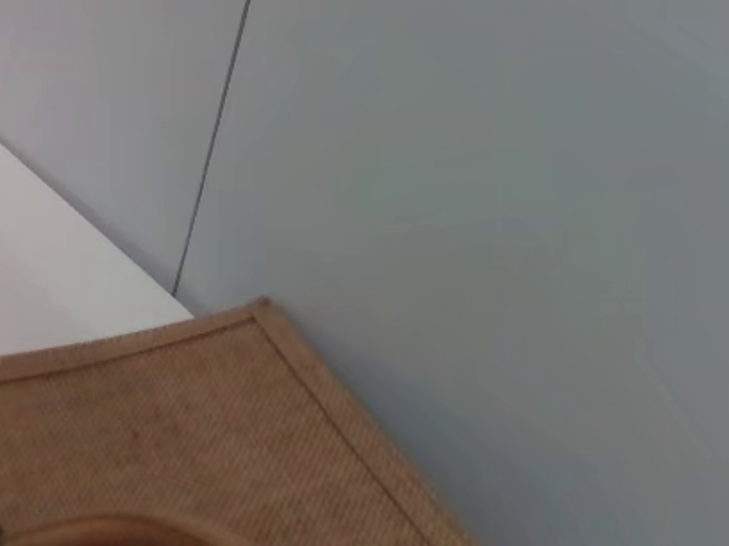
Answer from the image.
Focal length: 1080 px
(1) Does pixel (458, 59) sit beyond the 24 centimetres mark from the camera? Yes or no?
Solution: Yes
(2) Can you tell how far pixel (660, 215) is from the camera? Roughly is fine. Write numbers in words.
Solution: Thirty-seven centimetres
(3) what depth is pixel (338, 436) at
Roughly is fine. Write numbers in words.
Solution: Forty-six centimetres
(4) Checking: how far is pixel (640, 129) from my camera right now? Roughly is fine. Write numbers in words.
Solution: Thirty-seven centimetres
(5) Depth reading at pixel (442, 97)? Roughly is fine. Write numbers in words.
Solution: Forty-three centimetres
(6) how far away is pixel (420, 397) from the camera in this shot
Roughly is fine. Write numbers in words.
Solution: Forty-seven centimetres
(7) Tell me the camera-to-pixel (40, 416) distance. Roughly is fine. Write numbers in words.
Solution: Forty-five centimetres
